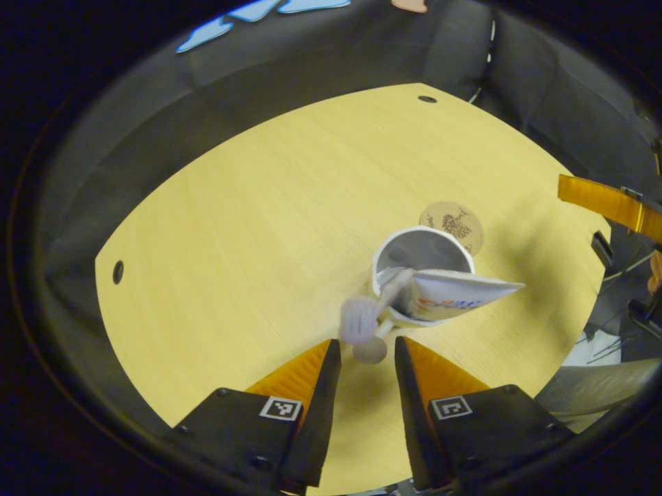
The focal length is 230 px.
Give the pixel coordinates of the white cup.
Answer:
(424, 246)

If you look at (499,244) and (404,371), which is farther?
(499,244)

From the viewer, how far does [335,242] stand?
23.4 centimetres

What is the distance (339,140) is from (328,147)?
26 mm

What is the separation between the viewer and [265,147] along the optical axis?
1.029 feet

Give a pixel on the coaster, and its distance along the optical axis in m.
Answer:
(452, 222), 0.232 m

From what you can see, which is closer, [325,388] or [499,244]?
[325,388]

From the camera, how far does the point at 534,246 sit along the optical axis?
202 millimetres

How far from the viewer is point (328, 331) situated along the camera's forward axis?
197 millimetres

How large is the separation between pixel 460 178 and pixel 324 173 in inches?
7.51

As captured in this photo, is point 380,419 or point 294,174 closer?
point 380,419

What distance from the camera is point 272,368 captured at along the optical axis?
18.6cm

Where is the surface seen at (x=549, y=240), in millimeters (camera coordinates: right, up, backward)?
(312, 16, -201)

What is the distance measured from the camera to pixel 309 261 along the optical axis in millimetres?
228

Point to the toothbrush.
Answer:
[367, 317]

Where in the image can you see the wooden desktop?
(236,227)

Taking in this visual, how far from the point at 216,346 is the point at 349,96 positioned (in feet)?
1.763

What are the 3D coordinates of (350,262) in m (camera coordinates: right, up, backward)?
(0.020, -0.016, -0.223)

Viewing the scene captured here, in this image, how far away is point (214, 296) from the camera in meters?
0.221

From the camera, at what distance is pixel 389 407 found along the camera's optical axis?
6.16 inches

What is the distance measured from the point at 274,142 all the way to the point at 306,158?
0.270 ft
